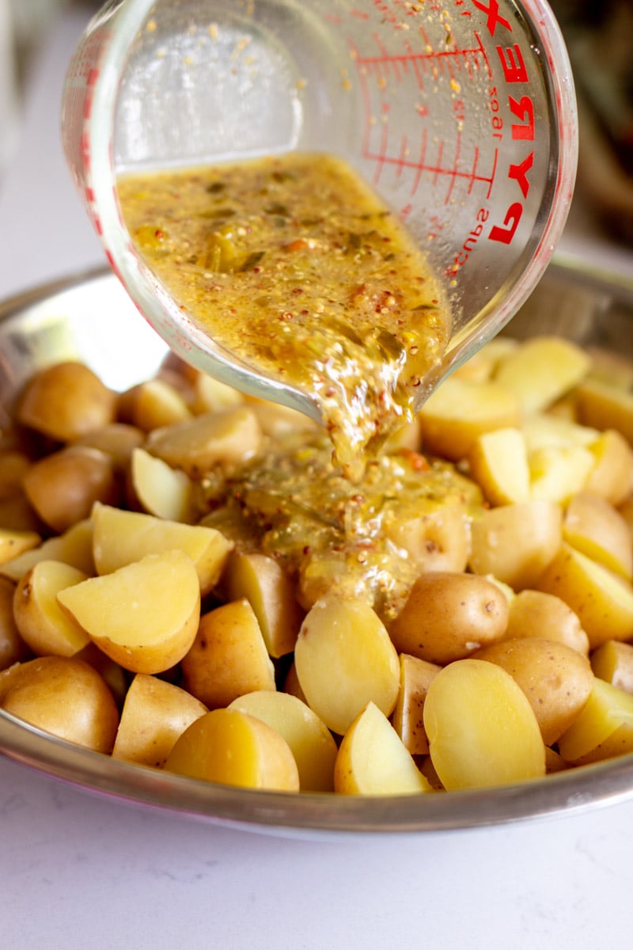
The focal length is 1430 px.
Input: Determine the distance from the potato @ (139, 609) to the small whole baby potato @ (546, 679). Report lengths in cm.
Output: It comes to 12.4 centimetres.
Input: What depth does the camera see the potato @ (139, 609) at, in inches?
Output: It's about 16.9 inches away.
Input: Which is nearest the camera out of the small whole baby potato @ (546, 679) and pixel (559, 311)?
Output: The small whole baby potato @ (546, 679) is the nearer one.
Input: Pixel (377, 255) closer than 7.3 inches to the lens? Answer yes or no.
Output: No
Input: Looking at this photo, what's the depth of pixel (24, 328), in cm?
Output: It's roughly 58.4 centimetres from the lens.
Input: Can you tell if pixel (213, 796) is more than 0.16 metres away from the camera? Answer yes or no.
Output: Yes
